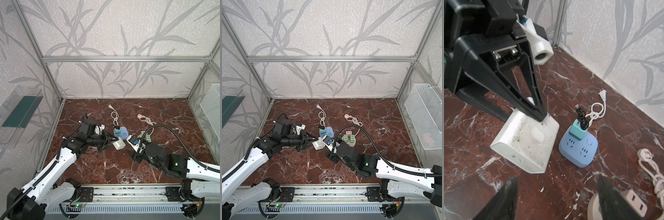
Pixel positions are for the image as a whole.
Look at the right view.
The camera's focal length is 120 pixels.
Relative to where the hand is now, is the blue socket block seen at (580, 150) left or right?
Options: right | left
right
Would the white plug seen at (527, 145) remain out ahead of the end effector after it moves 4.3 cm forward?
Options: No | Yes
No
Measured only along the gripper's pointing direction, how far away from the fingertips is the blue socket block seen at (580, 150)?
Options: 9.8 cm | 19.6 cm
19.6 cm
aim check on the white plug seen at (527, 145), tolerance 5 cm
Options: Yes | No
Yes
